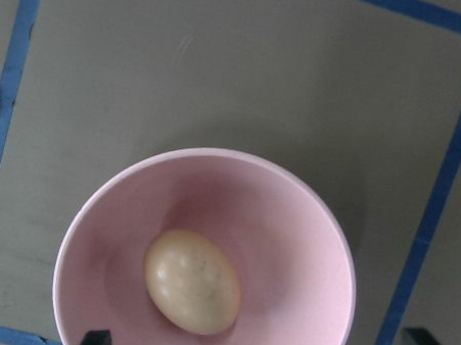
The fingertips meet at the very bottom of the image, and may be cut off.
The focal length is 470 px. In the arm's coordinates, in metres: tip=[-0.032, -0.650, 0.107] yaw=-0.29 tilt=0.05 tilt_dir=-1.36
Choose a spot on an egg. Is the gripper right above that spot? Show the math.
Egg: pixel (191, 279)
Where the gripper would land: (235, 251)
Gap right in the picture ≈ -0.024 m
Gap up in the picture ≈ -0.008 m
Picture right, in the arm's axes = (cos(yaw), sin(yaw)) = (cos(-0.29), sin(-0.29)) = (0.958, -0.286)
Picture up, in the arm's axes = (-sin(yaw), cos(yaw)) = (0.286, 0.958)
Move = gap right × picture right + gap up × picture up = -0.024 × (0.958, -0.286) + (-0.008) × (0.286, 0.958) = (-0.025, -0.001) m
New position = tip + move = (-0.032, -0.650) + (-0.025, -0.001) = (-0.057, -0.651) m
Distance to move = √((-0.025)² + (-0.001)²) = 0.025 m
Lined up (within 0.02 m)? 0.025 ≥ 0.02, so no
